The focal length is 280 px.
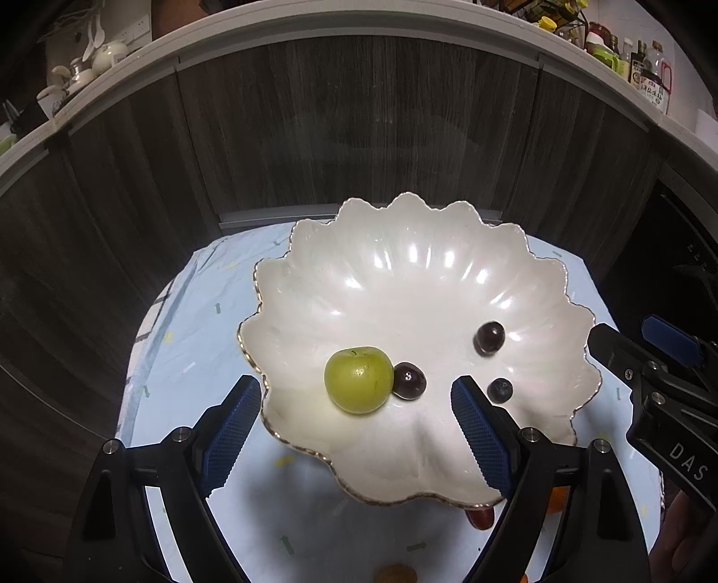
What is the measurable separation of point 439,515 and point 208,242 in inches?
24.16

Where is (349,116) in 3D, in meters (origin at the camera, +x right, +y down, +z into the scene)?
(-0.009, -0.289, 0.353)

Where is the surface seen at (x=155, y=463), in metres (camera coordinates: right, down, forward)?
(-0.057, 0.045, 0.053)

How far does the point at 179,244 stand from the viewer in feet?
1.745

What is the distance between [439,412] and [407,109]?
0.410 metres

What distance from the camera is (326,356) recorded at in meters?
0.226

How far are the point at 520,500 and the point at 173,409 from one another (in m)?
0.251

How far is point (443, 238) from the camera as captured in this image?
277 mm

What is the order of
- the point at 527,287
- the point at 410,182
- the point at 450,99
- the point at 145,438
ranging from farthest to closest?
the point at 410,182 > the point at 450,99 > the point at 527,287 > the point at 145,438

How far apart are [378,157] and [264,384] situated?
39.6 centimetres

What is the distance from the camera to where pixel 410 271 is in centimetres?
28.1

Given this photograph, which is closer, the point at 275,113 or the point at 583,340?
the point at 583,340

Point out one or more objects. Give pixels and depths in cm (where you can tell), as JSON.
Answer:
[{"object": "small orange-brown fruit", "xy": [397, 574]}, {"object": "dark cherry", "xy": [409, 380], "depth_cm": 19.0}, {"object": "green fruit", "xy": [358, 379], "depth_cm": 17.0}, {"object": "blueberry", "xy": [501, 389], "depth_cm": 19.0}, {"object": "white scalloped bowl", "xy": [404, 278], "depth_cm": 27.9}]

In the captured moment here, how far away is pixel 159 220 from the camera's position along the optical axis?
0.475 meters

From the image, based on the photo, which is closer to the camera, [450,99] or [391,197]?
[450,99]

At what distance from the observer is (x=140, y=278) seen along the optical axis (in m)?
0.607

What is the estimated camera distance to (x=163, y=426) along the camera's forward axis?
180 millimetres

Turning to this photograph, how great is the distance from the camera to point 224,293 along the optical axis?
10.91 inches
